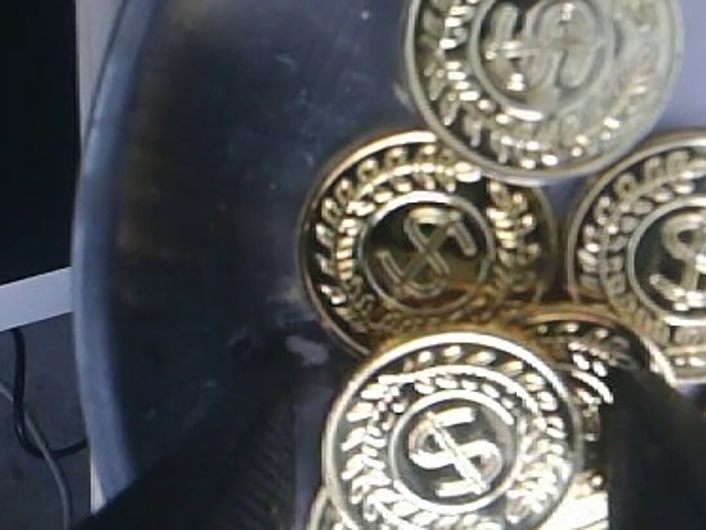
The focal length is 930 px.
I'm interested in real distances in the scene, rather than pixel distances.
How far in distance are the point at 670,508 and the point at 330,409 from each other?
50 millimetres

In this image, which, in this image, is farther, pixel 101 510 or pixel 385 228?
pixel 385 228

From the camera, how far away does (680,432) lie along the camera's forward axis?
98 millimetres

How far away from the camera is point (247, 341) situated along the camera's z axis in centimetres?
12.8

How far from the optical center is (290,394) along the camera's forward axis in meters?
0.117

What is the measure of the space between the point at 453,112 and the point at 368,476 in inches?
1.90

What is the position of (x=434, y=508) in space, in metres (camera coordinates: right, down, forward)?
(0.011, 0.032, 0.125)

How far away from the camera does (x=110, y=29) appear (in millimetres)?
118

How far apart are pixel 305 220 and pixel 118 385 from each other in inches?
1.25

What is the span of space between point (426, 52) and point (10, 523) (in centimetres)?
100.7

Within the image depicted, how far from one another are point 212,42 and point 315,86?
0.043 ft

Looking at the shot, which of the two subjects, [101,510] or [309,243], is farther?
[309,243]

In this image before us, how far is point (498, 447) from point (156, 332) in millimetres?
47

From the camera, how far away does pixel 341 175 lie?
11.9 cm

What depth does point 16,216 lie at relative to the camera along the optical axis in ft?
1.148

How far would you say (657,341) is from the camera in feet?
0.397

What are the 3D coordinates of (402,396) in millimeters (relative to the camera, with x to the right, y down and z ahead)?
(6, 17, 120)

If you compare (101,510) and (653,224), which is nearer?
(101,510)

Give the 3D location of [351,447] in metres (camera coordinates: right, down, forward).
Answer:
(0.000, 0.023, 0.123)

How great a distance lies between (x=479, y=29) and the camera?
10.9 cm

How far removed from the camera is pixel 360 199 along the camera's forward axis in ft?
0.392
